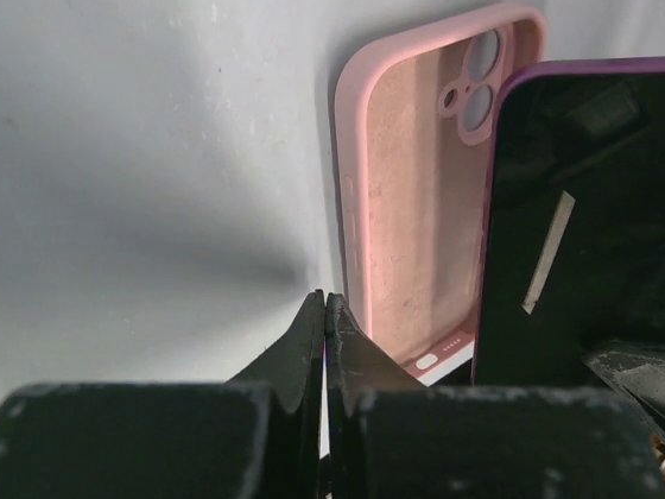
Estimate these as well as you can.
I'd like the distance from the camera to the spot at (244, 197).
About 123 mm from the camera.
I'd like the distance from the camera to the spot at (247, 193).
About 123 mm from the camera.
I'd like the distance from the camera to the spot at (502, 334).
About 183 mm from the camera.
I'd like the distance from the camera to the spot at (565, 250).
About 149 mm from the camera.
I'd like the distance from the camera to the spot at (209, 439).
About 32 mm from the camera.
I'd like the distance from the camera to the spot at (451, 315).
About 225 mm from the camera.
